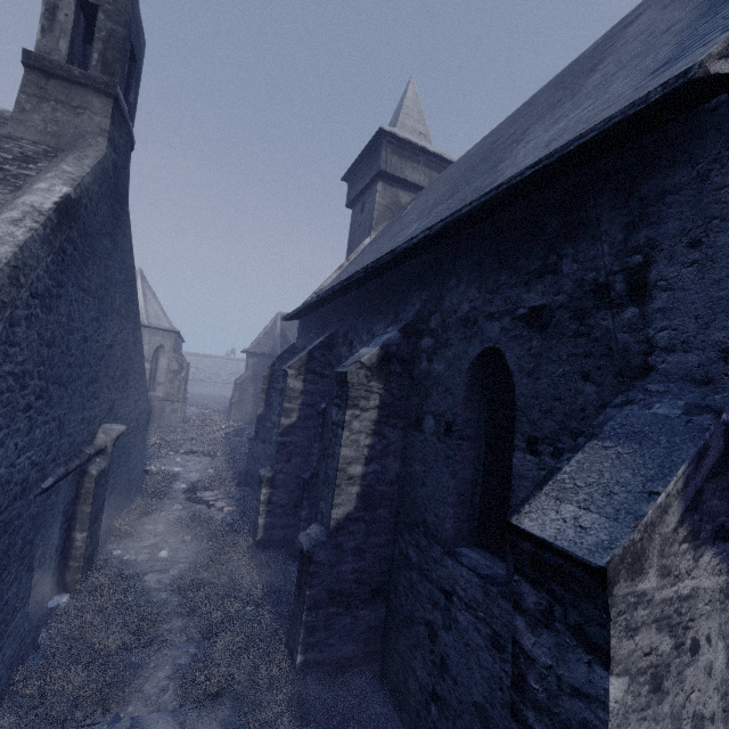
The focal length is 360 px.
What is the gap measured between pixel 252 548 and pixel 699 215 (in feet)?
33.2

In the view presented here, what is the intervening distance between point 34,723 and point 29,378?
4188mm

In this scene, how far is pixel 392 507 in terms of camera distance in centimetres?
614

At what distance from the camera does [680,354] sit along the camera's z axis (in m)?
2.72

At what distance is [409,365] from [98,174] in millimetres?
6081

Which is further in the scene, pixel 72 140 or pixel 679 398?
pixel 72 140

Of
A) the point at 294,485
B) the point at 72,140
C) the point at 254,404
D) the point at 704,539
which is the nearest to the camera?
the point at 704,539

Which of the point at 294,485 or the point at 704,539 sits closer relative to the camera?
the point at 704,539

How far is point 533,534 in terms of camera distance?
2217 mm

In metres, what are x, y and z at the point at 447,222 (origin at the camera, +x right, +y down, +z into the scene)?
(1.13, -1.94, 5.00)

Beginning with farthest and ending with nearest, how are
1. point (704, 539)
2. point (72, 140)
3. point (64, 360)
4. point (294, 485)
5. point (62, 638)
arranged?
point (294, 485), point (72, 140), point (62, 638), point (64, 360), point (704, 539)

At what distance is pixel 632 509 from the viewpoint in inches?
79.4

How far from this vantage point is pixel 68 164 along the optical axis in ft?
18.2

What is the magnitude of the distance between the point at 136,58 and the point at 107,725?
11699mm

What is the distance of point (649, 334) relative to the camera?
292cm

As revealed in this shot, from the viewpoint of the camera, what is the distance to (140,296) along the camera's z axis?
27203 mm

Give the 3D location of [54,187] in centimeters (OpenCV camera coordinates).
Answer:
(-418, -238, 491)

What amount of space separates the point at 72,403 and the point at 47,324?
2179mm

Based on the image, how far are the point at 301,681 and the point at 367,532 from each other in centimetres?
229

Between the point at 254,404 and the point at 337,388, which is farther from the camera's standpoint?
the point at 254,404

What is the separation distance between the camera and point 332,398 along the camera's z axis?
9.83 m

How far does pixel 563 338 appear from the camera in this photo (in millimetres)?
3633

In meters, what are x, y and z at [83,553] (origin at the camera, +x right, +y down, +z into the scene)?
(-5.55, 3.73, 7.20)
